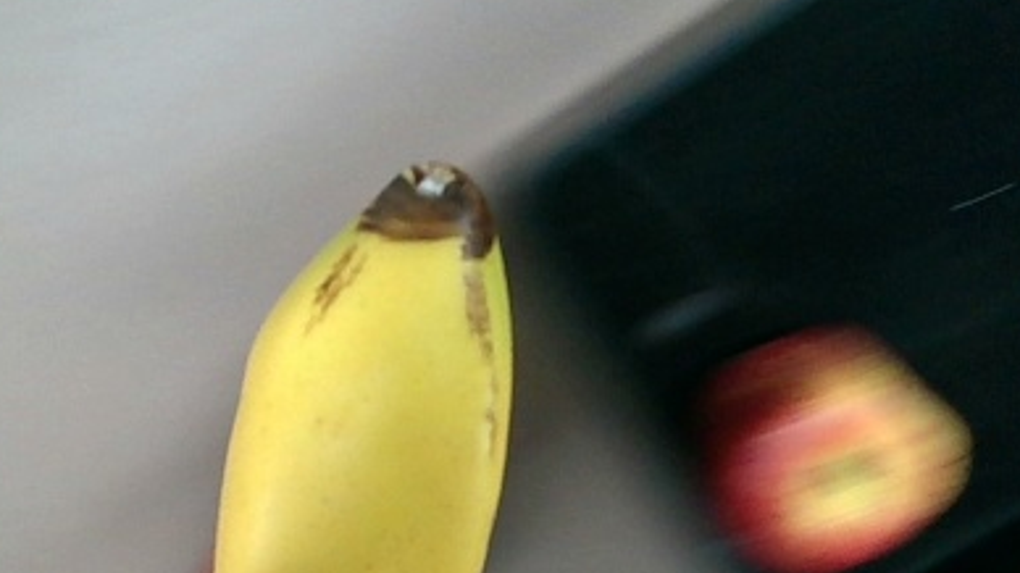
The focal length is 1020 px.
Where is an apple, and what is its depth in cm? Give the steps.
Position in the image: (834, 456)
Edges: (776, 340), (882, 552)
Apparent size = sqrt((882 - 776)**2 + (552 - 340)**2) = 237 px
Actual size ~ 7.4 cm
Distance = focal length * actual size / apparent size = 1020 * 7.4 / 237 = 31.8 cm
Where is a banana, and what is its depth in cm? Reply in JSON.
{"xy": [371, 416], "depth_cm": 11.0}
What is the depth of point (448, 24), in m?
0.308
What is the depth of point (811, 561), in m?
0.319
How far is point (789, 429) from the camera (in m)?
0.304
